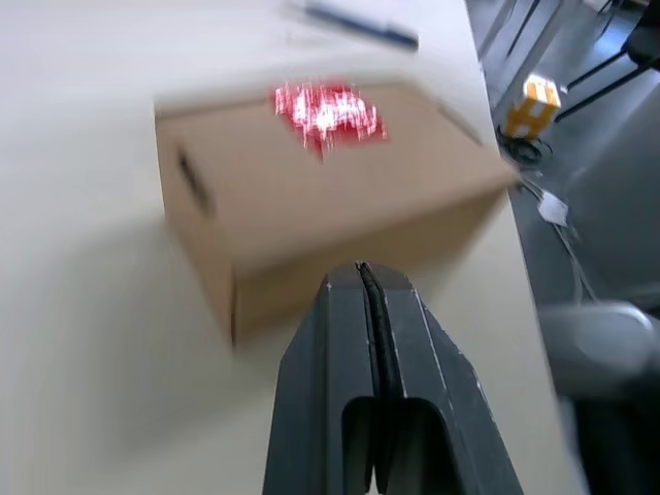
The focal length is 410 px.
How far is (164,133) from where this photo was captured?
17.1 centimetres

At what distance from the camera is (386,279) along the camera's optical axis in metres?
0.08

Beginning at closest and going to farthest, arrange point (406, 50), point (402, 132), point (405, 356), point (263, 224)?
point (405, 356)
point (263, 224)
point (402, 132)
point (406, 50)

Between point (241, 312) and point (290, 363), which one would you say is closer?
point (290, 363)

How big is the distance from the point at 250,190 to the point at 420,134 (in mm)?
91

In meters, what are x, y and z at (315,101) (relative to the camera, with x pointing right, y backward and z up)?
(-0.007, -0.197, 0.072)

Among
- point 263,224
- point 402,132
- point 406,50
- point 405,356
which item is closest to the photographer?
point 405,356

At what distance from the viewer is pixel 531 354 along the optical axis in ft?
0.63

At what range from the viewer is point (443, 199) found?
16.9 centimetres

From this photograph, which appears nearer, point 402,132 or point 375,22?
point 402,132

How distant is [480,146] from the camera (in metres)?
0.20

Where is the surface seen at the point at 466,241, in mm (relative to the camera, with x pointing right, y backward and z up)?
(74, -218, 4)

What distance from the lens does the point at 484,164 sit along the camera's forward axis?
0.626 ft

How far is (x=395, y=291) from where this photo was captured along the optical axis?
75 millimetres

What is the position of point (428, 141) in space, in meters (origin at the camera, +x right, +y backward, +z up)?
(0.047, -0.192, 0.051)

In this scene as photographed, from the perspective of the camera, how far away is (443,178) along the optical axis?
0.579ft

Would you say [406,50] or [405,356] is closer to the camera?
[405,356]

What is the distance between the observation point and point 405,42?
0.39 m

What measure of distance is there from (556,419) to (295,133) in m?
0.17

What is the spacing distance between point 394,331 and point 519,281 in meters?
0.18

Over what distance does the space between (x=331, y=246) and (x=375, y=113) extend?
87 mm

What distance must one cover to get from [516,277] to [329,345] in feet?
0.62
